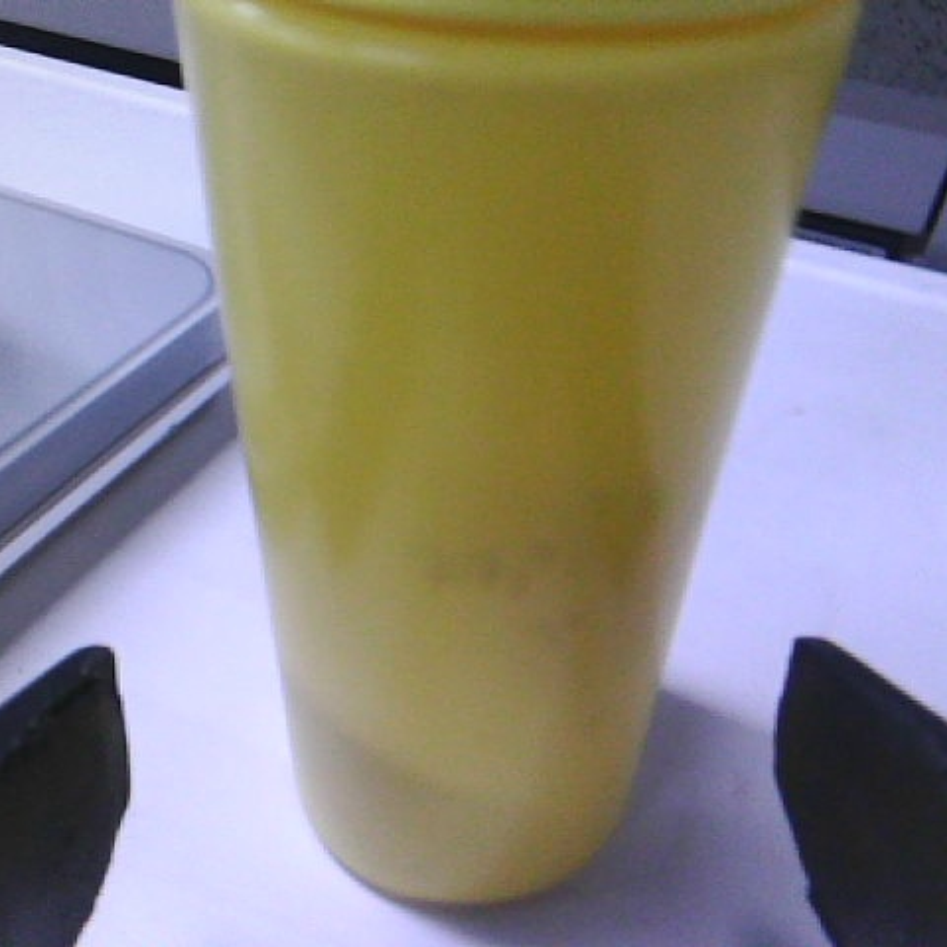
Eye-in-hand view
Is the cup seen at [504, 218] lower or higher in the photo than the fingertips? higher
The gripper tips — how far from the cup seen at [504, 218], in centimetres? 6.2
